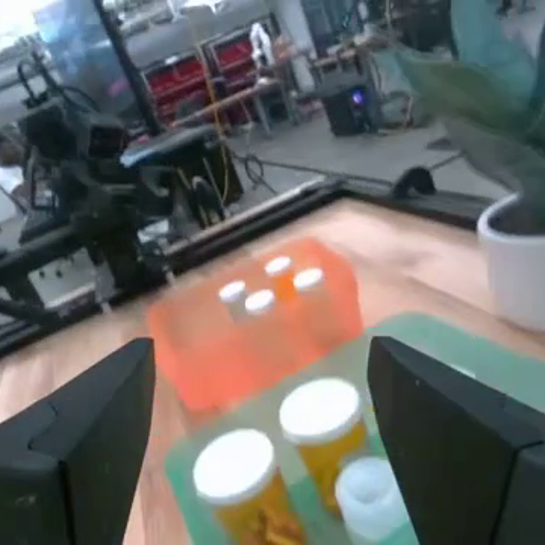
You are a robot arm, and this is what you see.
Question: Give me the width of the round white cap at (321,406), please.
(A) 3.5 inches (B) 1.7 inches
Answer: B

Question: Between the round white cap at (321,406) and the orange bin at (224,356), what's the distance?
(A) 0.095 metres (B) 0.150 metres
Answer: B

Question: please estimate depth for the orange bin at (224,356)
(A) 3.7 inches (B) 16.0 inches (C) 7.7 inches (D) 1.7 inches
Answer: B

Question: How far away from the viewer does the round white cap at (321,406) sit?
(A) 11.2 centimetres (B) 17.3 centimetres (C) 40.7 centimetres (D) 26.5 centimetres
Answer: D

